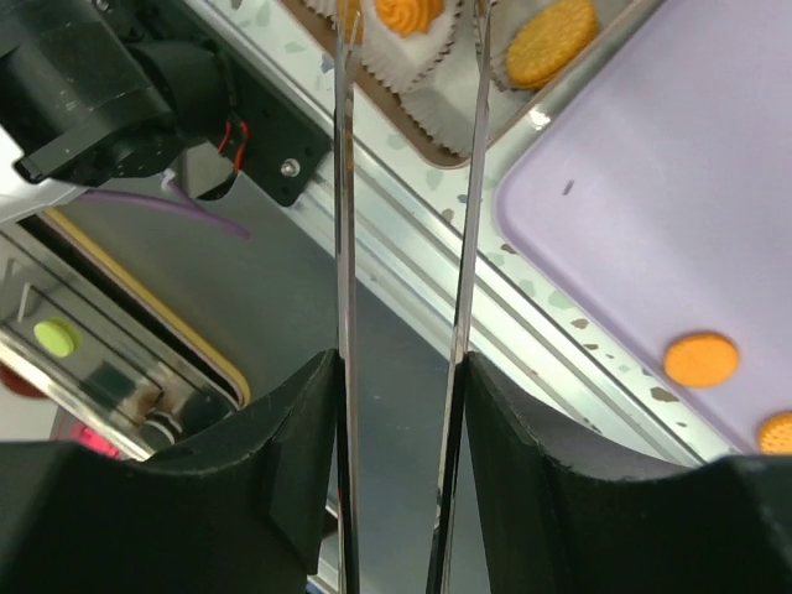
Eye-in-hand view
To centre the orange cookie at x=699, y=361 in the photo, should the orange cookie be slid left or right, as seen from the camera? Answer in JSON.
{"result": "left"}

Would a small rightward shift of the gripper, as seen by the wrist camera, take it toward or away from the orange cookie? Answer in JSON.
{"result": "toward"}

